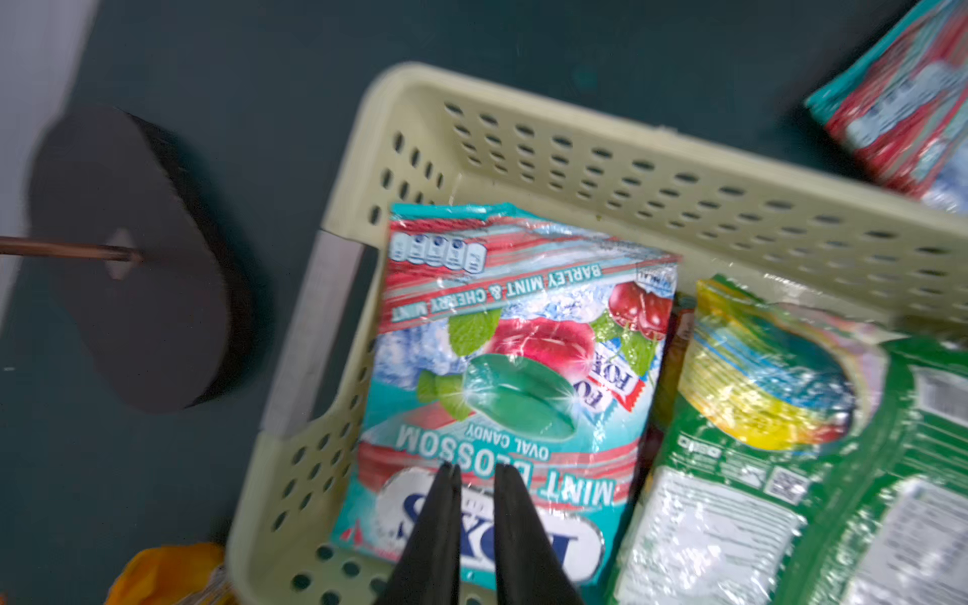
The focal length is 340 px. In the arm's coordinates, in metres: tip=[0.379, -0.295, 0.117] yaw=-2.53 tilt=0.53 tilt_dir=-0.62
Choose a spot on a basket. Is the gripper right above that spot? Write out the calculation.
Basket: at (455, 139)
Going straight down, the gripper lands at: (499, 426)
Gap right in the image ~ -0.022 m
Gap up in the image ~ 0.119 m
Image right, in the arm's axes = (cos(yaw), sin(yaw)) = (cos(-2.53), sin(-2.53)) = (-0.819, -0.574)
Image up, in the arm's axes = (-sin(yaw), cos(yaw)) = (0.574, -0.819)
Move = gap right * image right + gap up * image up = -0.022 * (-0.819, -0.574) + 0.119 * (0.574, -0.819) = (0.086, -0.085) m
Goal = tip + move = (0.379, -0.295) + (0.086, -0.085) = (0.465, -0.380) m
Distance to move = sqrt(0.086**2 + (-0.085)**2) = 0.121 m
Lined up (within 0.02 m)? 0.121 >= 0.02, so no
